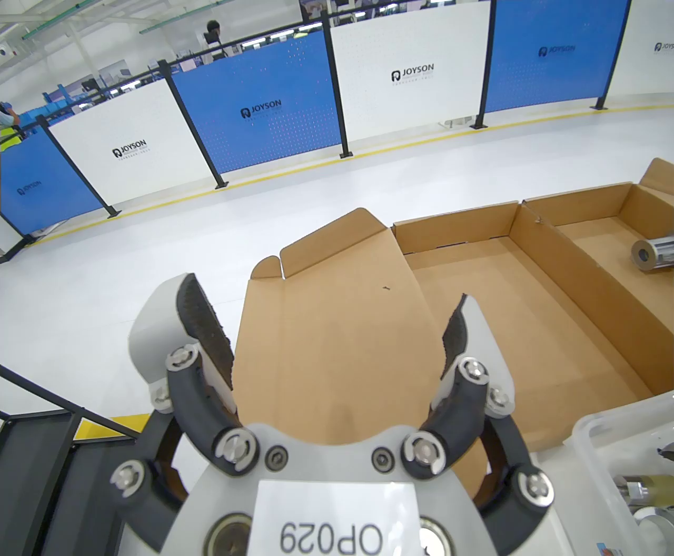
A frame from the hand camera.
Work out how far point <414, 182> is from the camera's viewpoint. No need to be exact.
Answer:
Depth: 79 in.
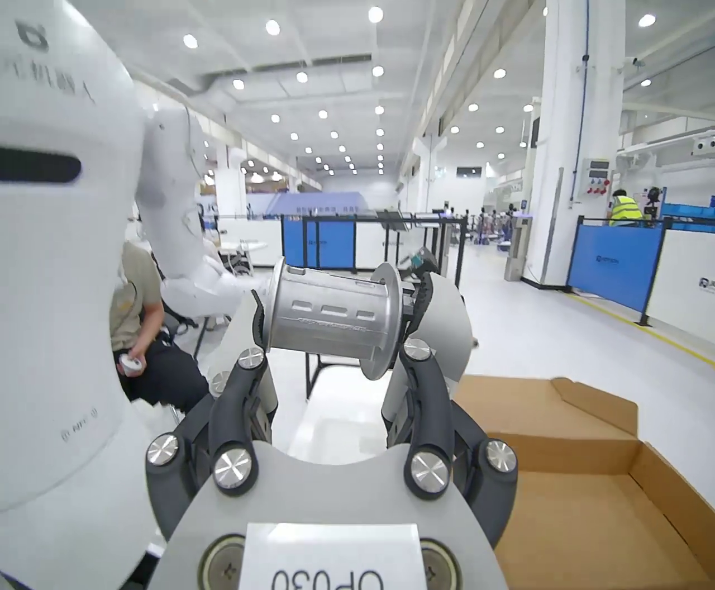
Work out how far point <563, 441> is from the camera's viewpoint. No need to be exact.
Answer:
Depth: 16 in.
